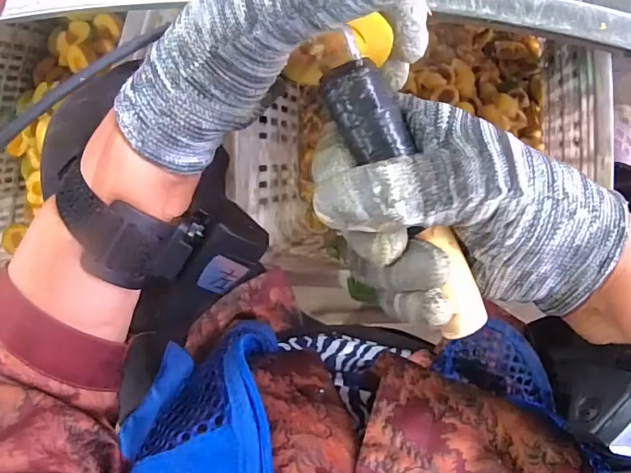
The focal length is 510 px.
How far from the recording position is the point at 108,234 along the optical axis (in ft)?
0.652

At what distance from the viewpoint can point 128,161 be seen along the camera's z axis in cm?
18.8

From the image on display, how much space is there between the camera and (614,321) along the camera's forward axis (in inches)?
7.58

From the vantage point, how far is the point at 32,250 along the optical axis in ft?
0.660

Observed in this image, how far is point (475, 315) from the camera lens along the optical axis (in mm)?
193

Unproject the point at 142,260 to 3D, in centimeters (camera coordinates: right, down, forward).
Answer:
(-7.5, 1.0, 21.1)

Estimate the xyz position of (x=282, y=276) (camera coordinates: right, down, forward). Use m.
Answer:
(-0.026, 0.031, 0.397)

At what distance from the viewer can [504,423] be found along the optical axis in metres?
0.220

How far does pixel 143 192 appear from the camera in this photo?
7.77 inches

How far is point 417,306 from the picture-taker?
177mm

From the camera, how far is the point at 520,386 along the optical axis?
0.304m
